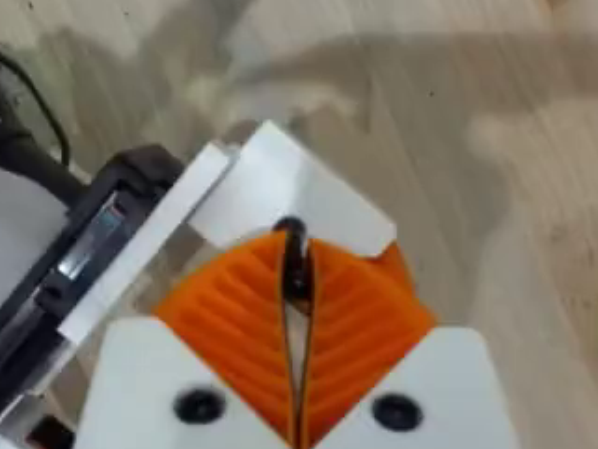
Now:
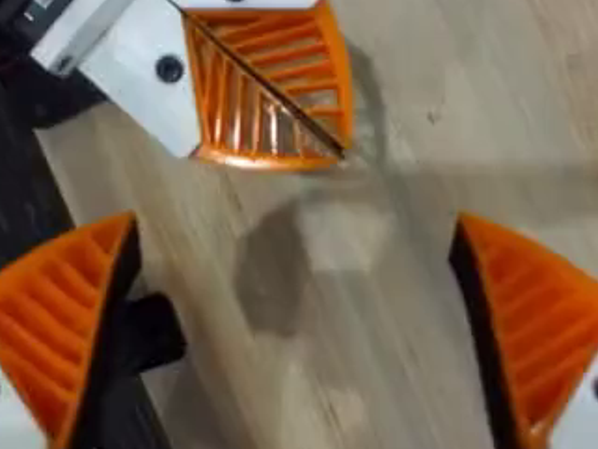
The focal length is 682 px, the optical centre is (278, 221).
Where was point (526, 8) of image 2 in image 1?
[509, 179]
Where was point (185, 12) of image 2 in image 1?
hidden
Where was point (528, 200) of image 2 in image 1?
[510, 371]
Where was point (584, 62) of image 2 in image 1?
[569, 236]
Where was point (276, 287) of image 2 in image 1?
hidden
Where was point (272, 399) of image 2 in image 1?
out of view
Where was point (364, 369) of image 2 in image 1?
out of view
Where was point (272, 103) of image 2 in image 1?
out of view
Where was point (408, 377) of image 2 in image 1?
out of view
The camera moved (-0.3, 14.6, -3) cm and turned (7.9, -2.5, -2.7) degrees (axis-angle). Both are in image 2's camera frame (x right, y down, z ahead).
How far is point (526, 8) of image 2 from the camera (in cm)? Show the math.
Match in image 1: (509, 179)
Lens distortion: small
Without the rotation = (509, 179) rotated by (-7.9, 2.5, 2.7) degrees = (543, 285)
Shift in y = 285 − 8 = 277 px
Pixels from centre = 285 − 221 = 64 px
Depth = (focal length × move down − pixels from centre × move ahead) / shift = (682 × 14.6 − 64 × (-3)) / 277 = (9957.2 − (-192)) / 277 = 10149.2 / 277 = 36.6 cm
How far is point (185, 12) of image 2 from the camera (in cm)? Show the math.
Match in image 1: hidden, so can't triangulate
Depth ≈ 23.7 cm
